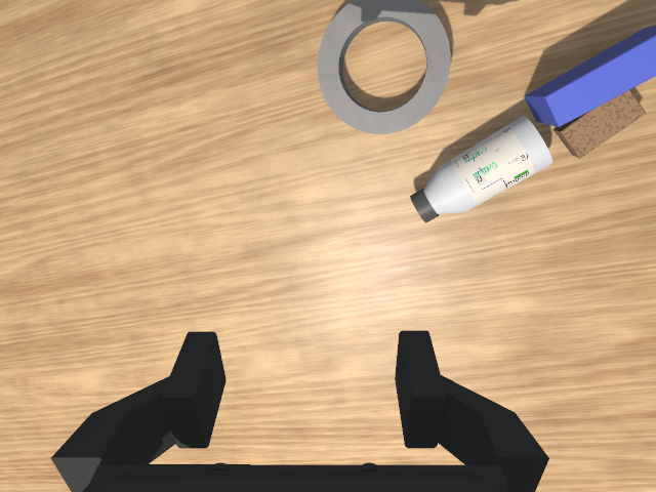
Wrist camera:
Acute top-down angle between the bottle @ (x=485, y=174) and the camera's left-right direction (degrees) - 35 degrees
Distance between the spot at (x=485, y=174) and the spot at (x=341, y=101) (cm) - 14 cm
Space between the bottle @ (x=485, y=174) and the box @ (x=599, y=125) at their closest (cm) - 2 cm
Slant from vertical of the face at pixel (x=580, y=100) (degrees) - 90 degrees
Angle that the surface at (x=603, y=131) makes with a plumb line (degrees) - 90 degrees
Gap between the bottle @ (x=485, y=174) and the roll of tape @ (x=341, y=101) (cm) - 4 cm
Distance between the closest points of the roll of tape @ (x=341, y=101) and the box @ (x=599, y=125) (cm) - 10 cm
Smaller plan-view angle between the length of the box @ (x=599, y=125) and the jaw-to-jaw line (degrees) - 41 degrees
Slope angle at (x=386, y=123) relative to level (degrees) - 0 degrees
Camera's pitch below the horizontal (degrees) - 68 degrees
